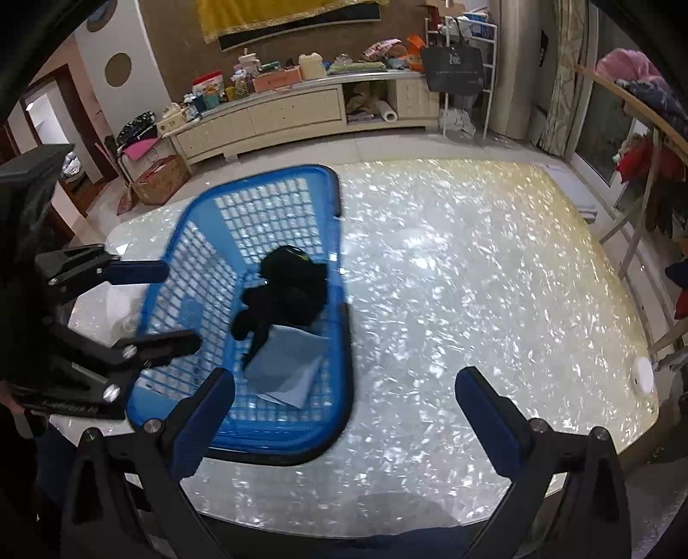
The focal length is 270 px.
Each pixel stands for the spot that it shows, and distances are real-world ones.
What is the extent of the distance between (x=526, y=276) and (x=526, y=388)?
148 mm

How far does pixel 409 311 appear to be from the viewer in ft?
0.926

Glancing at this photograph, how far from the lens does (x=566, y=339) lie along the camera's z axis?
0.761 ft

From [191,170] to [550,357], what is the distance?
6.548ft

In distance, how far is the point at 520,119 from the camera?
3.868ft

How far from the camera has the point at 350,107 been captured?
1.353 meters

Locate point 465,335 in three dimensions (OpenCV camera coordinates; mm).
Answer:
(126, 45, 258)

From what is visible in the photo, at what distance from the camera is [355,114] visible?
1369 mm

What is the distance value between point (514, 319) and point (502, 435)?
24.3cm

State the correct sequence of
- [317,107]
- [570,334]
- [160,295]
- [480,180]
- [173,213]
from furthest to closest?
[317,107]
[173,213]
[480,180]
[570,334]
[160,295]

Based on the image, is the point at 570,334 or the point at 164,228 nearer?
the point at 570,334

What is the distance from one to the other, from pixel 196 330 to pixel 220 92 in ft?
5.271

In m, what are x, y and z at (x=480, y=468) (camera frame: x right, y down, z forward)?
(0.127, 0.166, 0.183)

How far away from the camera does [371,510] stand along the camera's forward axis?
17.9cm

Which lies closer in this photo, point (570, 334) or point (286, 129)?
point (570, 334)

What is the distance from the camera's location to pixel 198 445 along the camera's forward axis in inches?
2.59

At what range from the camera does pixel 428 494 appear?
180 mm

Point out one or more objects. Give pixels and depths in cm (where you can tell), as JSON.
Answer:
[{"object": "low cluttered cabinet", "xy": [301, 112], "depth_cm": 124.0}, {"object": "blue lattice basket", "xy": [280, 175], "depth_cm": 24.7}, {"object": "black plush toy", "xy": [287, 292], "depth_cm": 25.6}, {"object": "small white disc", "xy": [643, 374]}, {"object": "grey-blue folded cloth", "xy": [286, 365], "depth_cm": 24.4}, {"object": "wooden clothes rack", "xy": [651, 173]}]
